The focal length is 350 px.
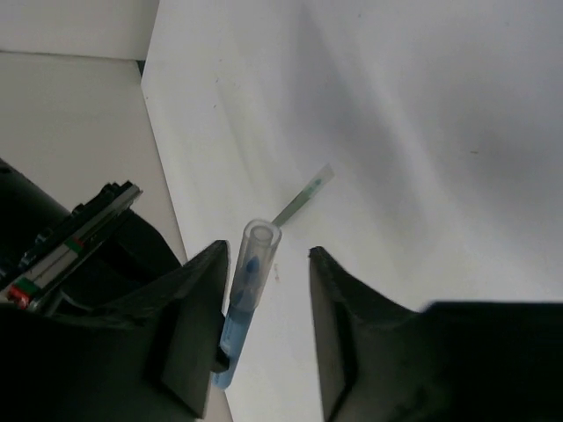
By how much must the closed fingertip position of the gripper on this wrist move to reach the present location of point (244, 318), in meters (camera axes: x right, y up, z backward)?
(-0.010, -0.029, -0.001)

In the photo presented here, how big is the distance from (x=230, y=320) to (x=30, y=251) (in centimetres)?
8.4

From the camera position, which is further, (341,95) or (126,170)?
(126,170)

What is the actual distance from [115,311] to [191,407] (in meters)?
0.042

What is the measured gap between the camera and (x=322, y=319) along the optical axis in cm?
10.9

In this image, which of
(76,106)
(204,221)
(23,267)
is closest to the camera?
(23,267)

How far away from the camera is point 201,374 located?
111mm

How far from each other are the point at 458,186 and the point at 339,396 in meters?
0.195

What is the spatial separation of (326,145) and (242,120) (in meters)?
0.164

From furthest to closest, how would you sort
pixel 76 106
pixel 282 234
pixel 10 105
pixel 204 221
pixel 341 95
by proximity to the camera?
pixel 76 106
pixel 10 105
pixel 204 221
pixel 282 234
pixel 341 95

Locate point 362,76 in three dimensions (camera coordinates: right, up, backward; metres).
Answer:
(0.067, 0.113, -0.282)

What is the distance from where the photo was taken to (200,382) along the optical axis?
0.108m

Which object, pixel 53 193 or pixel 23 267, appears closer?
pixel 23 267

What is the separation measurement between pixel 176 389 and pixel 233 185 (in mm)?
423

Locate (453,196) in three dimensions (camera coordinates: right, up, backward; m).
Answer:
(0.117, 0.012, -0.235)

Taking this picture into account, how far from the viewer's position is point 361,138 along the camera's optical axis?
0.292 metres

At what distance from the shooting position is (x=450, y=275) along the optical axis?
0.803 ft

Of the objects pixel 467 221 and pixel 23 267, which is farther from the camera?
pixel 467 221

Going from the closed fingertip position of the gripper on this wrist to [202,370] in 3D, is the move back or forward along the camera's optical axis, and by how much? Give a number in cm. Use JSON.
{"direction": "back", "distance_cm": 3.9}

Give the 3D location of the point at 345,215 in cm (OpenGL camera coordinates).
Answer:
(5.9, -0.2, -32.2)

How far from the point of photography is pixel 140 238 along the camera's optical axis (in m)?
0.163

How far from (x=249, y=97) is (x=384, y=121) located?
0.690 feet

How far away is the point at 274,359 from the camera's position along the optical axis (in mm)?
469

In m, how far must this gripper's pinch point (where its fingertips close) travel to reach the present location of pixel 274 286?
0.302

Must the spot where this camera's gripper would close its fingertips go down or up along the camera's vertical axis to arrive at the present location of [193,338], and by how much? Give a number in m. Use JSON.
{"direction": "down", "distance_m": 0.019}

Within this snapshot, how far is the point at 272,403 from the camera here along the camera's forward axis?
1.622 feet

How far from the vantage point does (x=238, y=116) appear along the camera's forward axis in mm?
457
